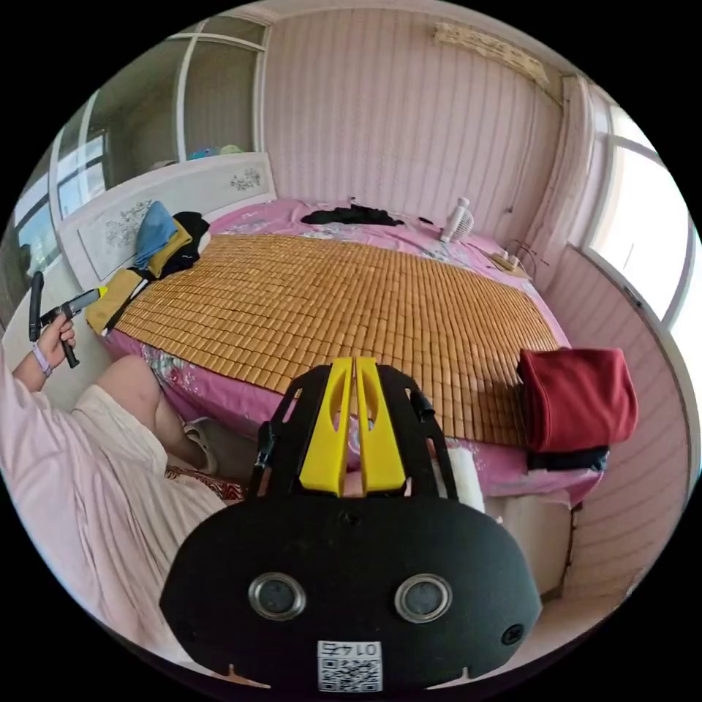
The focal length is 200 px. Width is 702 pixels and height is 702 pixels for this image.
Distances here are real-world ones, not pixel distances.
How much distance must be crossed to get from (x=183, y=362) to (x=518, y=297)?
1456 millimetres

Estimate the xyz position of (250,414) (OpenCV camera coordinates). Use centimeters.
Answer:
(-22.3, 12.6, 41.5)

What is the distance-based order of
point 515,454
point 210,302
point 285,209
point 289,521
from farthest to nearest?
point 285,209 > point 210,302 > point 515,454 > point 289,521

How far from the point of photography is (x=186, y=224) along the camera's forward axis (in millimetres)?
683

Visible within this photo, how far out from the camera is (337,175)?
58.65 inches

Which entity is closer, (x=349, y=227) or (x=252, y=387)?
(x=252, y=387)

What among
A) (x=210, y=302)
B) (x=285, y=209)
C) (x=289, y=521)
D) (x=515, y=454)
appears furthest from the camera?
(x=285, y=209)

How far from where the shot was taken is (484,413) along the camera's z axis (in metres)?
0.426

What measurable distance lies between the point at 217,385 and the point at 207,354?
98 mm

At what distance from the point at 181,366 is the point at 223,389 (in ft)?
0.528

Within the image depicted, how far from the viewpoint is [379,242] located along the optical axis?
1022 millimetres

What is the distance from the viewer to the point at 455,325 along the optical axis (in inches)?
24.41

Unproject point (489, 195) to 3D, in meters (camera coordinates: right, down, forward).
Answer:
(1.224, -1.420, 1.205)

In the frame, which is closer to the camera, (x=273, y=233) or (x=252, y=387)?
(x=252, y=387)

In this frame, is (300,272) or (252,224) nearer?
(300,272)

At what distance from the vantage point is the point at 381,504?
47 mm

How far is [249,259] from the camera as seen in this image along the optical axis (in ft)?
2.590

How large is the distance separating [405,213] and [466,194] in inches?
23.44

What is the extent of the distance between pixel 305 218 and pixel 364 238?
48.4 cm

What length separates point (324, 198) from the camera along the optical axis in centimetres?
168.2

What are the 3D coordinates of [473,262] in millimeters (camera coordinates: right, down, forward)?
(745, -571, 1034)

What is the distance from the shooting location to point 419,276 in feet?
2.628

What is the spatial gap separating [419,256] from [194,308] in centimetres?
103.0
